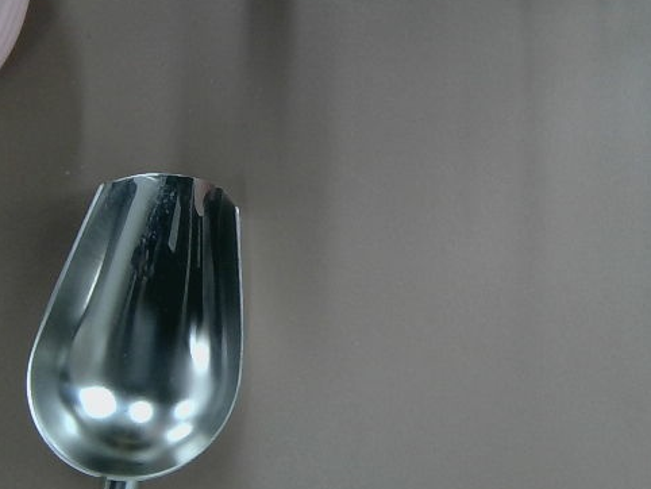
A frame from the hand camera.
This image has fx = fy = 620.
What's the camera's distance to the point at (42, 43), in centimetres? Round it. Close to 33 cm.
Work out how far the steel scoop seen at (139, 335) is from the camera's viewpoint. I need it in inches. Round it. Depth: 12 in.
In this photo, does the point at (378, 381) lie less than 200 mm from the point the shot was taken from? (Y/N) N
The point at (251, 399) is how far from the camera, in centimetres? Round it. Roughly 34 cm.
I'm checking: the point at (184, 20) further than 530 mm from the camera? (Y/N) N
